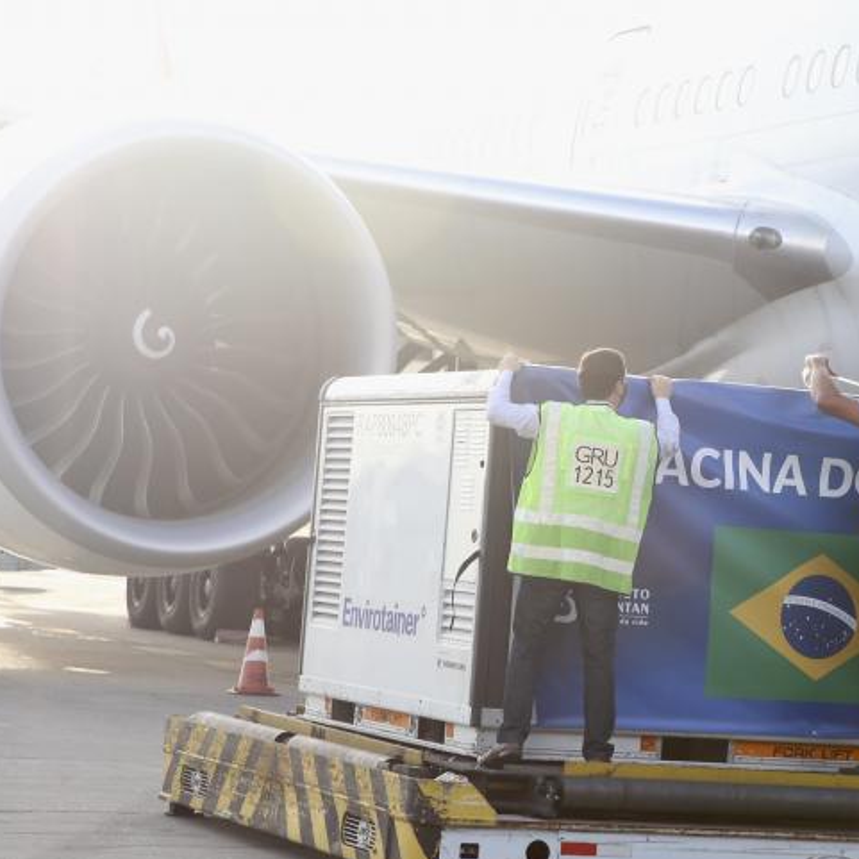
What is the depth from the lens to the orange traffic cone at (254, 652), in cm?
1953.1
